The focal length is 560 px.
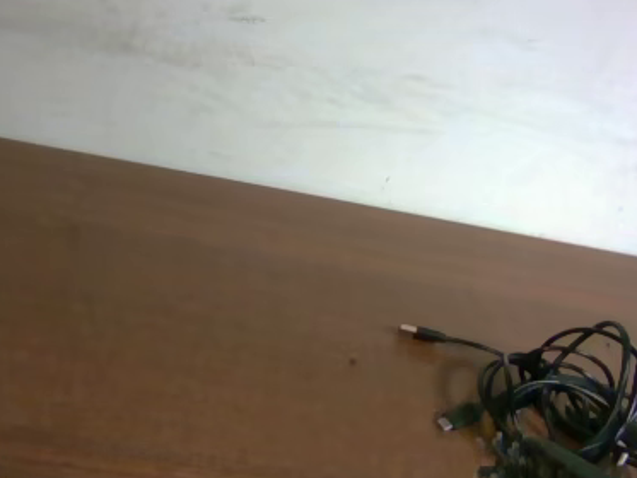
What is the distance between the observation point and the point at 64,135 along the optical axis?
597 millimetres

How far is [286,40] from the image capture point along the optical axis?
0.57 meters

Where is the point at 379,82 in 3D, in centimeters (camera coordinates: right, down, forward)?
(6.1, -16.0, 59.0)

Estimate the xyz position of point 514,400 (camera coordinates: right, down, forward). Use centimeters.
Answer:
(12.9, 10.7, 37.7)

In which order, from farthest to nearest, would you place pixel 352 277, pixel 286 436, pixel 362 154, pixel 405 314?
pixel 362 154
pixel 352 277
pixel 405 314
pixel 286 436

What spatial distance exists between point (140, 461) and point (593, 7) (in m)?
0.57

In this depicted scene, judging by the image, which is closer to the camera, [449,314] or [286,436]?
[286,436]

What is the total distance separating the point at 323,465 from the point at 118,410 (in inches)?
4.77

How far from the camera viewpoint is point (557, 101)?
608 millimetres

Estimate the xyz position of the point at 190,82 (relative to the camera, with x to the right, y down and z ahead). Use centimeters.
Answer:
(-13.5, -16.4, 57.9)

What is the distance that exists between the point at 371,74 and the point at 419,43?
54 millimetres

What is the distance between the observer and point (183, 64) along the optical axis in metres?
0.57

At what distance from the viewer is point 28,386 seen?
30.2cm

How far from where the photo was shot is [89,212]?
0.49 meters

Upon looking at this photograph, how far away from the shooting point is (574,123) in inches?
24.36

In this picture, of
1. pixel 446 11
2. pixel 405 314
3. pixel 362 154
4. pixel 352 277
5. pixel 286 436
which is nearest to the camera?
pixel 286 436

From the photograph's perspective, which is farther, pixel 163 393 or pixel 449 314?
pixel 449 314

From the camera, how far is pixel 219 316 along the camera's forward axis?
404 millimetres

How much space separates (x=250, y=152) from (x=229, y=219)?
107 millimetres

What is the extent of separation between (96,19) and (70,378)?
0.39 m

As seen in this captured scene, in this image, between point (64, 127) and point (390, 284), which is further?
point (64, 127)

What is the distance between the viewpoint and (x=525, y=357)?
40.7 cm

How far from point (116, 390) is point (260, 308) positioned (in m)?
0.14
